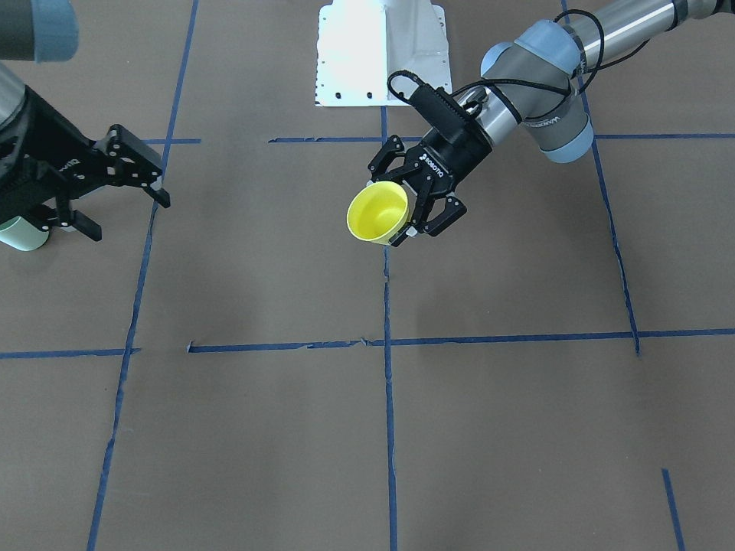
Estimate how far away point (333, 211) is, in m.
0.925
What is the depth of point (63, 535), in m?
0.705
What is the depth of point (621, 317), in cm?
87.4
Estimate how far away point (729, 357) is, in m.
0.848
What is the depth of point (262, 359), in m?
0.815
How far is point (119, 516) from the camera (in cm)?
72.1
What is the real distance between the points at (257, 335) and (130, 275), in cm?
23.9
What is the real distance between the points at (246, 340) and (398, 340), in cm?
23.8
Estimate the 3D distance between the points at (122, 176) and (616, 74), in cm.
94.2
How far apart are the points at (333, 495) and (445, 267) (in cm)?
39.3
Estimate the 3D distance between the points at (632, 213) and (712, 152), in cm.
22.3
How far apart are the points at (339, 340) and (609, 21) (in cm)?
62.8
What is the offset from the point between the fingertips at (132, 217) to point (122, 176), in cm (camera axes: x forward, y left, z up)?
-6.4, -2.4, 3.6
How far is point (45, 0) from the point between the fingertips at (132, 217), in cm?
22.9
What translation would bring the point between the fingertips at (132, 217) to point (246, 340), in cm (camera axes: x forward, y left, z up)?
20.9, -6.2, -16.7
